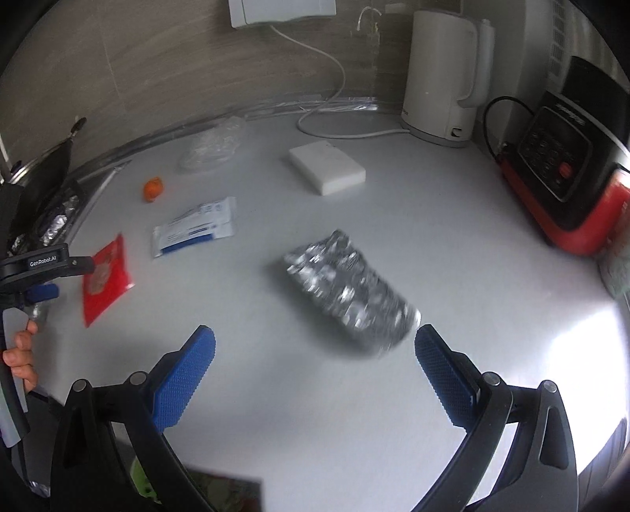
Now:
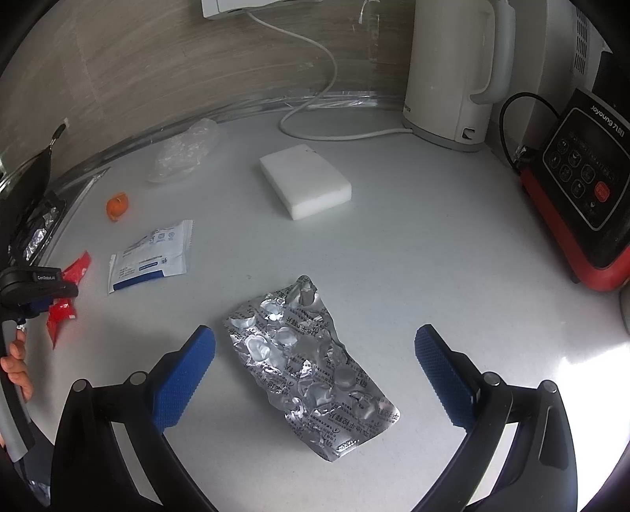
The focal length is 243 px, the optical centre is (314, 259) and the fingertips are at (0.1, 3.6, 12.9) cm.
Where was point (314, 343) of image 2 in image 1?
[350, 274]
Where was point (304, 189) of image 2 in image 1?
[330, 172]
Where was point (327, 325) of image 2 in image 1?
[359, 260]
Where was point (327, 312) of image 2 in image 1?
[358, 252]
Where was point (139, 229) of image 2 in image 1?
[181, 206]
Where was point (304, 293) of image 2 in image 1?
[339, 241]
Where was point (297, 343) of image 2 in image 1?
[337, 275]
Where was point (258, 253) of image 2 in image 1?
[297, 218]
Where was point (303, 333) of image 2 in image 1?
[341, 268]
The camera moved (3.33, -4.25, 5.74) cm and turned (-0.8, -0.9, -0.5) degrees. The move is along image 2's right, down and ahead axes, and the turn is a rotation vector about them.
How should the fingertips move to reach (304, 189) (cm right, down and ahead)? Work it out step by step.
Same point in image 1: (330, 172)
Lens distortion: small
With the camera's turn undone = (330, 172) rotated by (0.8, 0.9, 0.5) degrees = (335, 168)
Shift in x = 335 - 304 = 31 px
Pixels from centre = 335 - 314 = 21 px
Depth = (focal length · move right - pixels from centre · move ahead) / shift = (243 · 3.33 - 21 · 5.74) / 31 = (809.19 - 120.54) / 31 = 688.65 / 31 = 22.2 cm
Right of the camera ≈ -0.9 cm
Down from the camera ≈ -6.6 cm
From the fingertips = (right, down, depth) - fingertips = (-0.9, -6.6, 22.2) - (0.1, 3.6, 12.9) = (-1.0, -10.2, 9.3) cm
Between the fingers? no
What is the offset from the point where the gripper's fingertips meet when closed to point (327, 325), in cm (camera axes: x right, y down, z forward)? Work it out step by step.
Same point in image 1: (359, 260)
Lens distortion: small
With the camera's turn undone = (359, 260) rotated by (0.8, 0.9, 0.5) degrees = (363, 257)
Shift in y = 257 - 325 = -68 px
Pixels from centre = 257 - 259 = -2 px
Depth = (focal length · move down - pixels from centre · move ahead) / shift = (243 · (-4.25) - (-2) · 5.74) / (-68) = (-1032.75 - (-11.48)) / (-68) = -1021.27 / (-68) = 15.0 cm
Right of the camera ≈ 0.9 cm
Down from the camera ≈ 4.2 cm
From the fingertips = (right, down, depth) - fingertips = (0.9, 4.2, 15.0) - (0.1, 3.6, 12.9) = (0.8, 0.6, 2.1) cm
Between the fingers? no
